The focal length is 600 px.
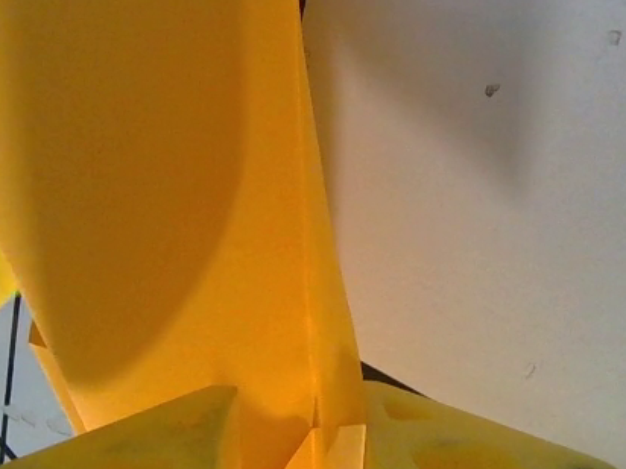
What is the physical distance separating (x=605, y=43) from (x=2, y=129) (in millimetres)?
88

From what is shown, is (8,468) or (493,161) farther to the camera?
(493,161)

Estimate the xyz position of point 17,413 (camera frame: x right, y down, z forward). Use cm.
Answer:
(-10.5, 6.4, 21.0)

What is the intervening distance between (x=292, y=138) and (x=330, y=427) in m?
0.054

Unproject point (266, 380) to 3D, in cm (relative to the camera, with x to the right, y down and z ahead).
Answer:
(-0.9, 2.7, 11.4)

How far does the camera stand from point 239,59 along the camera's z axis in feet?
0.335

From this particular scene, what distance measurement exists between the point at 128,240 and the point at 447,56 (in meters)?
0.062

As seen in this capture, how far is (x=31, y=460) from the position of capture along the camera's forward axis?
0.068 m

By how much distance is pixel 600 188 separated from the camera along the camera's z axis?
0.091 m

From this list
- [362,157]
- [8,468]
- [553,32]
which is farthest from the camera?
[362,157]

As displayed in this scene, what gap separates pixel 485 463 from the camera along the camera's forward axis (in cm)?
7.4

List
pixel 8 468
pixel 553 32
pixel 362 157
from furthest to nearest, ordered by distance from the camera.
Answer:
pixel 362 157, pixel 553 32, pixel 8 468

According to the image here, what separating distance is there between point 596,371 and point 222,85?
0.074m

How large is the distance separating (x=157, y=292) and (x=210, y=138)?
0.091ft

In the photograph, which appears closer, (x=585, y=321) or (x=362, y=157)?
(x=585, y=321)

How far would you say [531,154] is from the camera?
0.096 meters

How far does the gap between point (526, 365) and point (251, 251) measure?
0.164 feet

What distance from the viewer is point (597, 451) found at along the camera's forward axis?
0.095m

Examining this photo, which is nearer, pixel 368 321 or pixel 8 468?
pixel 8 468

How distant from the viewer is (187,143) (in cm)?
10.0

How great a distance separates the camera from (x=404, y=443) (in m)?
0.073

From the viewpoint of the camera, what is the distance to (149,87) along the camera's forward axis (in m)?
0.094

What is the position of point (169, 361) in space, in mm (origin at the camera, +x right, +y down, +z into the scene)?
(-25, 22, 105)
